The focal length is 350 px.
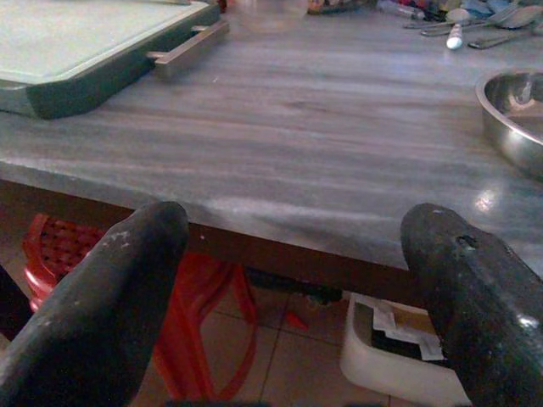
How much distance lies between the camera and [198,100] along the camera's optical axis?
0.245 meters

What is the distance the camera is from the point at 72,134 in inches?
8.00

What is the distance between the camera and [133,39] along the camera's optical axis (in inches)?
11.36

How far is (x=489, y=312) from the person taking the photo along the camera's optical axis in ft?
0.207

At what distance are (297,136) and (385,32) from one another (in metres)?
0.294

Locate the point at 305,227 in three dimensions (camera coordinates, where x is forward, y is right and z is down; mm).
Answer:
(152, 13, 11)

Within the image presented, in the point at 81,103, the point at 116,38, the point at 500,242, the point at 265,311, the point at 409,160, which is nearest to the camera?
the point at 500,242

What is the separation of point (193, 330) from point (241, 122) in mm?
390

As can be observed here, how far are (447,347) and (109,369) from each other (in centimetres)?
6.9

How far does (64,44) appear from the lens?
272mm

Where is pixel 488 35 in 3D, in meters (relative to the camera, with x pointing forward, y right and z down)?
(0.420, 0.261, -0.207)

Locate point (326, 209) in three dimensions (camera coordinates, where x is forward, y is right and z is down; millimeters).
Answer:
(160, 24, 2)

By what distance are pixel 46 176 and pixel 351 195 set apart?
6.14 inches

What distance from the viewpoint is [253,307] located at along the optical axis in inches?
32.92

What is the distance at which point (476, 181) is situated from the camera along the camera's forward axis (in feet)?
0.594

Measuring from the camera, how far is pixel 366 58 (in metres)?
0.334

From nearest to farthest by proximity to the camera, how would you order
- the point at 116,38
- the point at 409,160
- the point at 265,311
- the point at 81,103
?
the point at 409,160 → the point at 81,103 → the point at 116,38 → the point at 265,311

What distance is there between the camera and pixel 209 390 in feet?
1.977

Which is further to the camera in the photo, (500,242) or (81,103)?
(81,103)

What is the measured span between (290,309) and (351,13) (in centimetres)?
66.8

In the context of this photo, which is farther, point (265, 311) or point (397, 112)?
point (265, 311)

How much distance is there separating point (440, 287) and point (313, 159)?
0.121m

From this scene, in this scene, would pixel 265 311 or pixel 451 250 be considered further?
pixel 265 311
